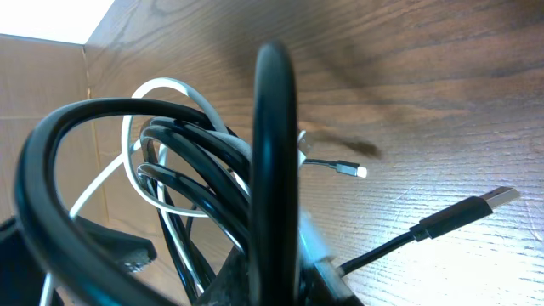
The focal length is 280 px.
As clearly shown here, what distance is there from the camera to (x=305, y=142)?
28.3 centimetres

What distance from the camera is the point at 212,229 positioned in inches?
17.19

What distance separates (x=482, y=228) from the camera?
186 millimetres

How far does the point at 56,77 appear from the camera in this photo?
2.567 ft

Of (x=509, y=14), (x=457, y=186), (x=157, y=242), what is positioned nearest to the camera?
(x=509, y=14)

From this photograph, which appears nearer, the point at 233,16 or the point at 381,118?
the point at 381,118

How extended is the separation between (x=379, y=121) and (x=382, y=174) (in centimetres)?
4.5

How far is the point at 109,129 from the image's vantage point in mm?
753

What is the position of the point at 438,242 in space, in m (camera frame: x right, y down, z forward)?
(0.127, 0.068, 0.206)

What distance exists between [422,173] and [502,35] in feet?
0.330

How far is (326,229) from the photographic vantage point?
0.277 meters

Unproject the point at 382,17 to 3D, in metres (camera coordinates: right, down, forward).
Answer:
(0.088, -0.106, 0.215)

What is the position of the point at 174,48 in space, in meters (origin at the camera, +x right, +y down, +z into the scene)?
(-0.155, -0.169, 0.450)

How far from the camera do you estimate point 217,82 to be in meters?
0.379

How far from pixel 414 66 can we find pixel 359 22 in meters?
0.061

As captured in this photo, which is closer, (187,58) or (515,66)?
(515,66)

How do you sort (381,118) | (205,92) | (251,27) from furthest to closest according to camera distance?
(205,92), (251,27), (381,118)

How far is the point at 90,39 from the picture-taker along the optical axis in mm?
788

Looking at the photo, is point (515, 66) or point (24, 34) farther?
point (24, 34)

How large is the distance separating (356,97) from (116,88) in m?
0.640

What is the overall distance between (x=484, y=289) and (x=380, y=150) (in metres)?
0.119

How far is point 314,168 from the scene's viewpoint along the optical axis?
0.279m

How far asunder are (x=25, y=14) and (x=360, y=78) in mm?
811
